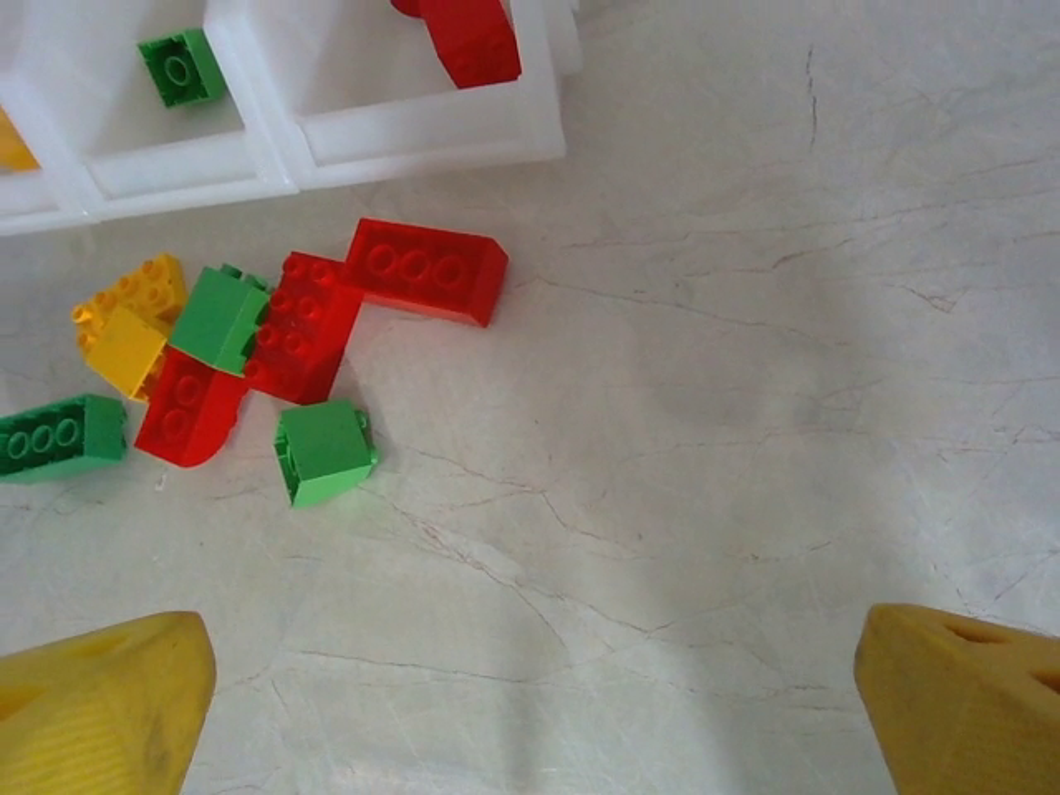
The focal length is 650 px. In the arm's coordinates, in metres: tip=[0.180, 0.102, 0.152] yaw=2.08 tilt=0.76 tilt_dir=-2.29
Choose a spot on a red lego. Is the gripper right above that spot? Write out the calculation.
Red lego: pixel (418, 269)
Spot straight below the gripper: (655, 596)
Gap right in the picture ≈ -0.085 m
Gap up in the picture ≈ 0.128 m
Picture right, in the arm's axes = (cos(yaw), sin(yaw)) = (cos(2.08), sin(2.08)) = (-0.487, 0.873)
Picture up, in the arm's axes = (-sin(yaw), cos(yaw)) = (-0.873, -0.487)
Move = gap right · picture right + gap up · picture up = -0.085 · (-0.487, 0.873) + 0.128 · (-0.873, -0.487) = (-0.070, -0.137) m
Target = tip + move = (0.180, 0.102) + (-0.070, -0.137) = (0.110, -0.035) m
Length of the move = √((-0.070)² + (-0.137)²) = 0.154 m
Lined up (within 0.02 m)? 0.154 ≥ 0.02, so no
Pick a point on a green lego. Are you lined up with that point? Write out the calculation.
Green lego: pixel (325, 451)
Spot straight below the gripper: (655, 596)
Gap right in the picture ≈ -0.122 m
Gap up in the picture ≈ 0.054 m
Picture right, in the arm's axes = (cos(yaw), sin(yaw)) = (cos(2.08), sin(2.08)) = (-0.487, 0.873)
Picture up, in the arm's axes = (-sin(yaw), cos(yaw)) = (-0.873, -0.487)
Move = gap right · picture right + gap up · picture up = -0.122 · (-0.487, 0.873) + 0.054 · (-0.873, -0.487) = (0.012, -0.133) m
Target = tip + move = (0.180, 0.102) + (0.012, -0.133) = (0.192, -0.031) m
Length of the move = √(0.012² + (-0.133)²) = 0.134 m
Lined up (within 0.02 m)? 0.134 ≥ 0.02, so no
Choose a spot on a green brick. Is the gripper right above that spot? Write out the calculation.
Green brick: pixel (216, 330)
Spot straight below the gripper: (655, 596)
Gap right in the picture ≈ -0.175 m
Gap up in the picture ≈ 0.108 m
Picture right, in the arm's axes = (cos(yaw), sin(yaw)) = (cos(2.08), sin(2.08)) = (-0.487, 0.873)
Picture up, in the arm's axes = (-sin(yaw), cos(yaw)) = (-0.873, -0.487)
Move = gap right · picture right + gap up · picture up = -0.175 · (-0.487, 0.873) + 0.108 · (-0.873, -0.487) = (-0.009, -0.205) m
Target = tip + move = (0.180, 0.102) + (-0.009, -0.205) = (0.171, -0.103) m
Length of the move = √((-0.009)² + (-0.205)²) = 0.205 m
Lined up (within 0.02 m)? 0.205 ≥ 0.02, so no
